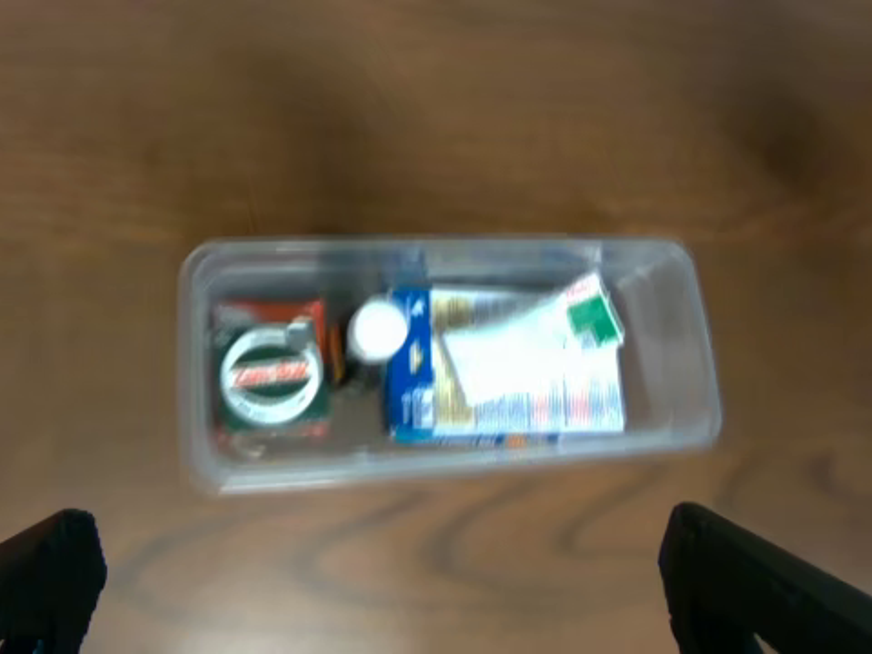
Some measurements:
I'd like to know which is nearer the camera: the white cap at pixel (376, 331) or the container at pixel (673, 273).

white cap

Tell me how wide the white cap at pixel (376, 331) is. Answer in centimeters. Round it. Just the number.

3

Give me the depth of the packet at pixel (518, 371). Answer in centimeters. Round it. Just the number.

38

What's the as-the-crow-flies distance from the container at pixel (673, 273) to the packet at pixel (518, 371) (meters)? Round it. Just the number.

0.12

